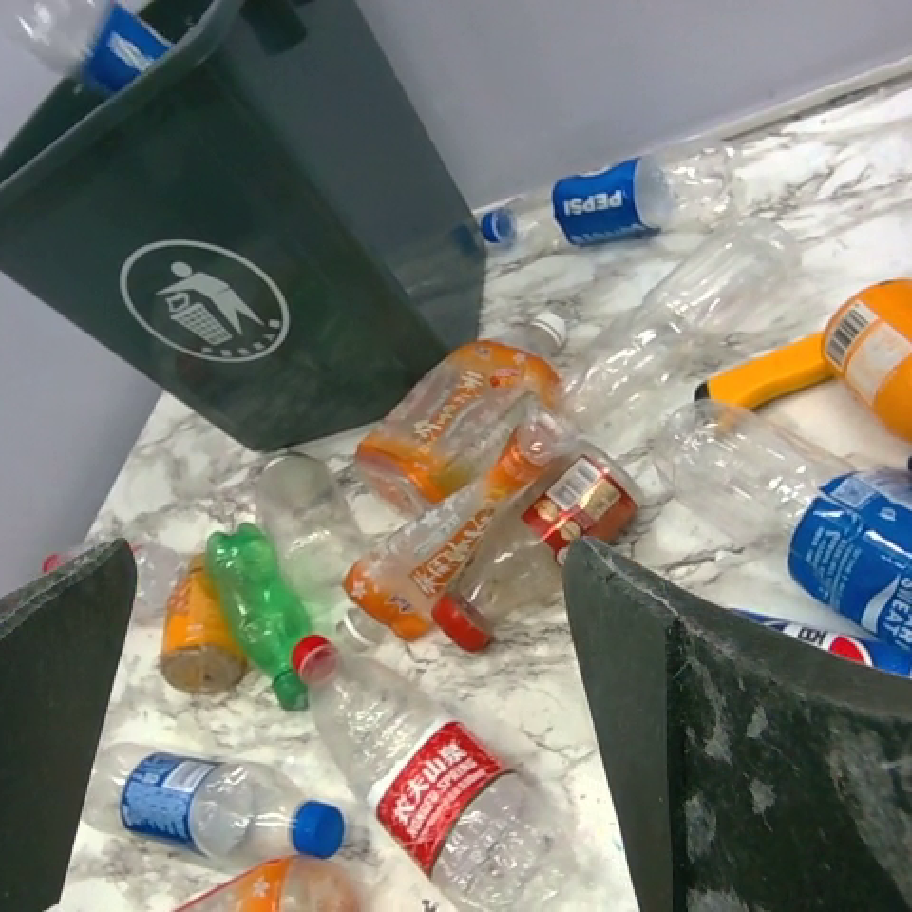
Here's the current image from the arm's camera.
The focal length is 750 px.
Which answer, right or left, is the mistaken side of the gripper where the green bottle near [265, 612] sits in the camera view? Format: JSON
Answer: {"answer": "right"}
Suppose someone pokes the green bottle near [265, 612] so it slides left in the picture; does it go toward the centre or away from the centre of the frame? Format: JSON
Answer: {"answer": "away from the centre"}
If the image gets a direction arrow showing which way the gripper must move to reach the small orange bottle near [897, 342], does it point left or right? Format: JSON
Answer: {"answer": "right"}
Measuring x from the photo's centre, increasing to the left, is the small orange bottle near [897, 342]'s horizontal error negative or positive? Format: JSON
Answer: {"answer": "negative"}
